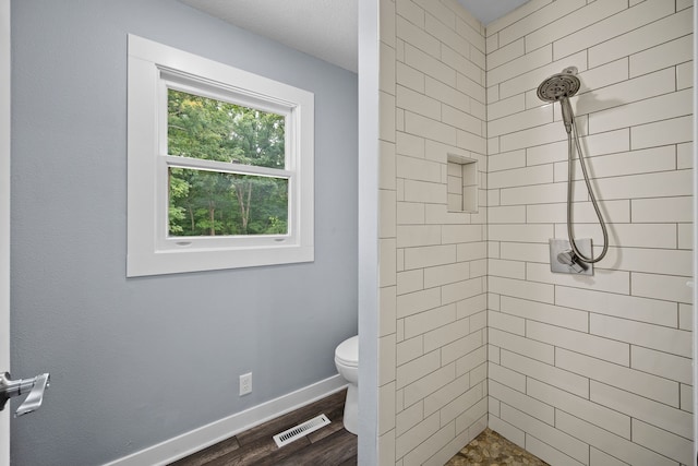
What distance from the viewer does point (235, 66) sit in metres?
1.70

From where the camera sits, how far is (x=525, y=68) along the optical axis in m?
1.34

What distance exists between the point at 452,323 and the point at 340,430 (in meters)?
1.00

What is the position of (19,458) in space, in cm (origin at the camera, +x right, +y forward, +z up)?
(-134, 117, -91)

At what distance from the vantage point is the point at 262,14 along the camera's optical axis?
162cm

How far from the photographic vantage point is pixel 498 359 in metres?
1.46

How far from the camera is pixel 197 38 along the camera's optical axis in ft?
5.18

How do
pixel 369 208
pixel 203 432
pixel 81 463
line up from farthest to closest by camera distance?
pixel 203 432 > pixel 81 463 > pixel 369 208

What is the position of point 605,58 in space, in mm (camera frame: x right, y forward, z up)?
(987, 1112, 671)

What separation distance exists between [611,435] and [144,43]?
8.68 ft

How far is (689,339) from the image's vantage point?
0.95 meters

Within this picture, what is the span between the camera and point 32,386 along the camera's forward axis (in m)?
0.53

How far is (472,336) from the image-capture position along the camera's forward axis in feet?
4.67

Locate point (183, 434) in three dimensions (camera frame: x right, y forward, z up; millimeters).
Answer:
(-874, 1530, -1067)

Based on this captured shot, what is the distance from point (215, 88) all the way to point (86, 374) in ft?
5.15

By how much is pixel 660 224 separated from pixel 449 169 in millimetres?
779

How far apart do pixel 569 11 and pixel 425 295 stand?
1318 millimetres

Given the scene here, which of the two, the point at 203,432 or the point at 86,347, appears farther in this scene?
the point at 203,432

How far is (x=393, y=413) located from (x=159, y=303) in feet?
4.06

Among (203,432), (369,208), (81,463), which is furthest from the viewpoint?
(203,432)

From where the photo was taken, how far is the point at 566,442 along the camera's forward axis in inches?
48.3

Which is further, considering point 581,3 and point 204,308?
point 204,308
